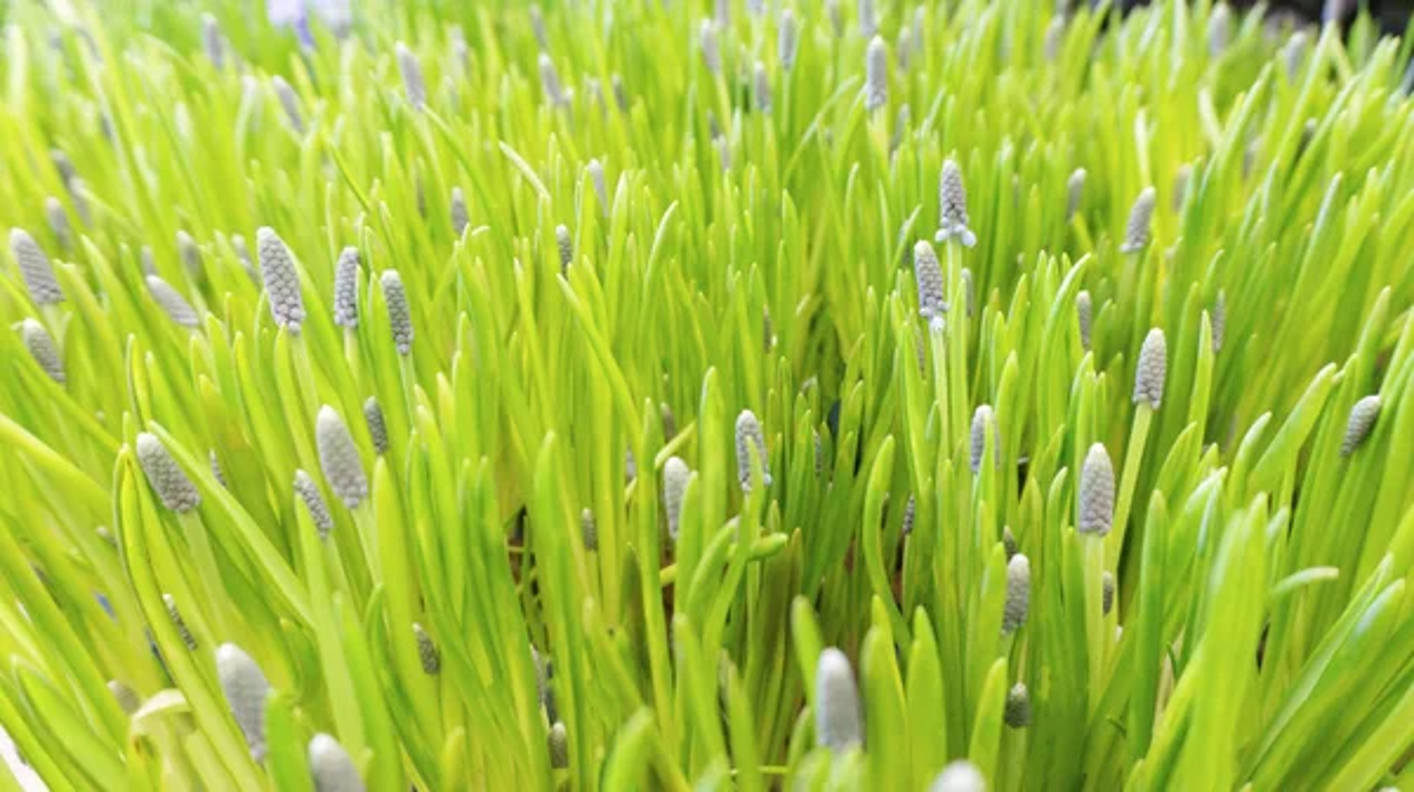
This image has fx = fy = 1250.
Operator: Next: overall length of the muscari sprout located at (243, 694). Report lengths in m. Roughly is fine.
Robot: 0.02 meters
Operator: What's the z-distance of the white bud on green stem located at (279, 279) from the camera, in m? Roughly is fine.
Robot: 0.28 meters
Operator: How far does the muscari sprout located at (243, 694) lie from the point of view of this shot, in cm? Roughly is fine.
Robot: 21 centimeters
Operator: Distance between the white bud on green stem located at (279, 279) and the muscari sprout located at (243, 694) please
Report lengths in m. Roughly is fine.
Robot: 0.10 meters
